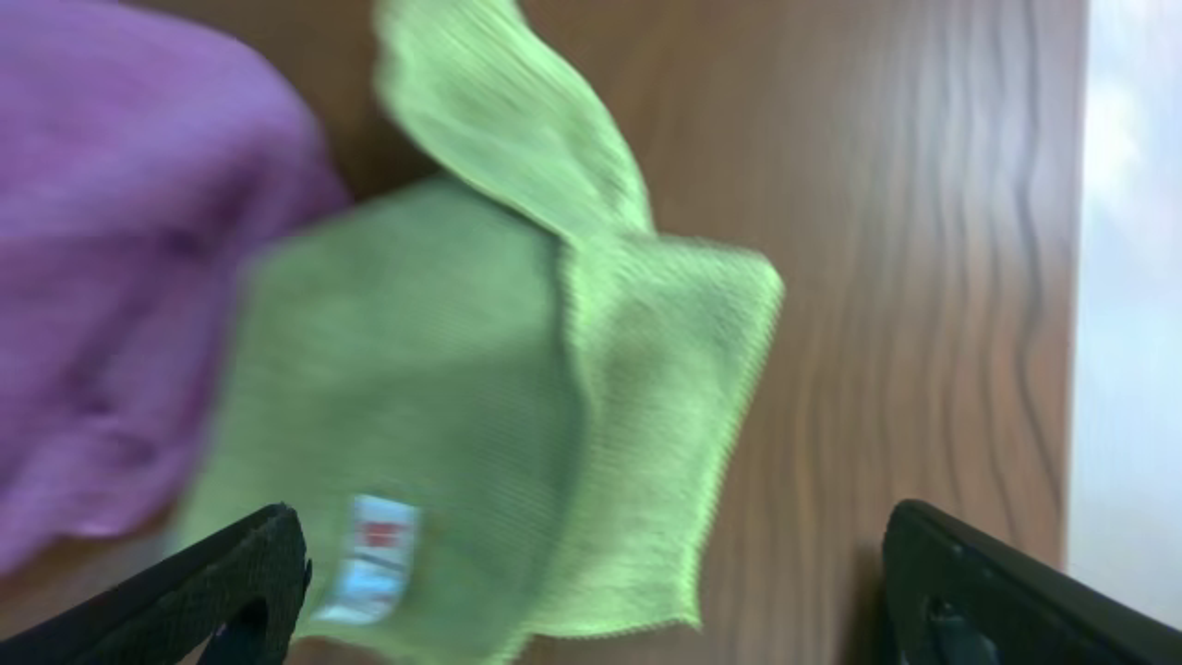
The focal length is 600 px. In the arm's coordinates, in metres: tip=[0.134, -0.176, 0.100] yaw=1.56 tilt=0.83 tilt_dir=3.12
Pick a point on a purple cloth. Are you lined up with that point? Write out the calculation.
Purple cloth: pixel (167, 169)
Going straight down, the gripper lands at: (579, 567)
Offset right in the picture ≈ -0.135 m
Offset up in the picture ≈ 0.118 m
Picture right, in the arm's axes = (cos(yaw), sin(yaw)) = (cos(1.56), sin(1.56)) = (0.011, 1.000)
Picture up, in the arm's axes = (-sin(yaw), cos(yaw)) = (-1.000, 0.011)
Move = offset right × picture right + offset up × picture up = -0.135 × (0.011, 1.000) + 0.118 × (-1.000, 0.011) = (-0.119, -0.134) m
New position = tip + move = (0.134, -0.176) + (-0.119, -0.134) = (0.015, -0.310) m
Length of the move = √((-0.119)² + (-0.134)²) = 0.179 m
Lined up (within 0.02 m)? 0.179 ≥ 0.02, so no
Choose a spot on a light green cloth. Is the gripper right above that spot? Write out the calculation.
Light green cloth: pixel (499, 359)
Going straight down, the gripper lands at: (579, 567)
Offset right in the picture ≈ -0.026 m
Offset up in the picture ≈ 0.059 m
Picture right, in the arm's axes = (cos(yaw), sin(yaw)) = (cos(1.56), sin(1.56)) = (0.011, 1.000)
Picture up, in the arm's axes = (-sin(yaw), cos(yaw)) = (-1.000, 0.011)
Move = offset right × picture right + offset up × picture up = -0.026 × (0.011, 1.000) + 0.059 × (-1.000, 0.011) = (-0.059, -0.025) m
New position = tip + move = (0.134, -0.176) + (-0.059, -0.025) = (0.075, -0.201) m
Length of the move = √((-0.059)² + (-0.025)²) = 0.064 m
Lined up (within 0.02 m)? 0.064 ≥ 0.02, so no
